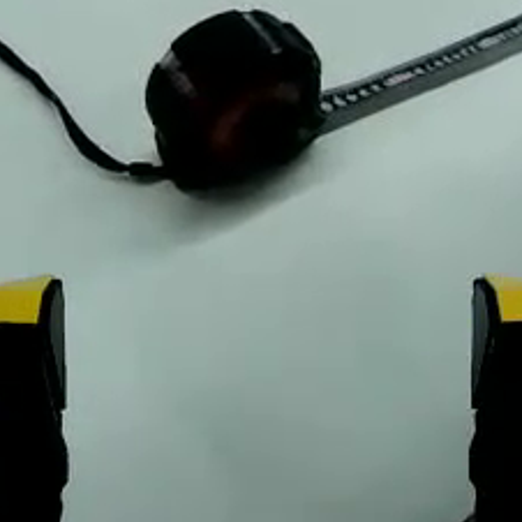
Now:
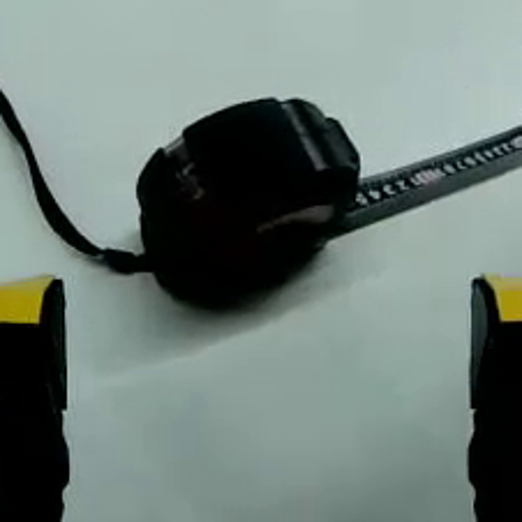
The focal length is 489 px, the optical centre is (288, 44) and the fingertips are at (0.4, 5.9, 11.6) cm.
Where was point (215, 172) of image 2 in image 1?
[203, 75]
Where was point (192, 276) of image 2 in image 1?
[199, 169]
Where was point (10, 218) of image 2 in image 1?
[49, 157]
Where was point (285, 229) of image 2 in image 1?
[265, 112]
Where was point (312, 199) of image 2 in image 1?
[280, 78]
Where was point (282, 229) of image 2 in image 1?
[263, 111]
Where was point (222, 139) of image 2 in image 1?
[203, 40]
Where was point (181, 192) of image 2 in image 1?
[178, 93]
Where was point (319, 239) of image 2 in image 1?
[306, 132]
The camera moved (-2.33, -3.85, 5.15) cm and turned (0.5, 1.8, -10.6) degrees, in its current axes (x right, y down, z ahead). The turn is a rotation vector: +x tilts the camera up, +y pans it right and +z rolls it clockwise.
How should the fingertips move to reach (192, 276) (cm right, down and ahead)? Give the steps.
Same point in image 1: (199, 169)
Lens distortion: too large to triangulate
Estimated depth ≈ 17.8 cm
Right of the camera ≈ -3.8 cm
Down from the camera ≈ 9.3 cm
From the fingertips = (right, down, depth) − fingertips = (-3.8, 9.3, 17.8) − (0.4, 5.9, 11.6) = (-4.2, 3.4, 6.2) cm
Is that point where the fingertips would close? no
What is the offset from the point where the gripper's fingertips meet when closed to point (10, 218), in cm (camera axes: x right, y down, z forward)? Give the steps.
Same point in image 1: (49, 157)
Lens distortion: too large to triangulate
Estimated depth ≈ 18.4 cm
Right of the camera ≈ -12.5 cm
Down from the camera ≈ 7.8 cm
From the fingertips = (right, down, depth) − fingertips = (-12.5, 7.8, 18.4) − (0.4, 5.9, 11.6) = (-12.9, 1.9, 6.8) cm
Is that point where the fingertips would close? no
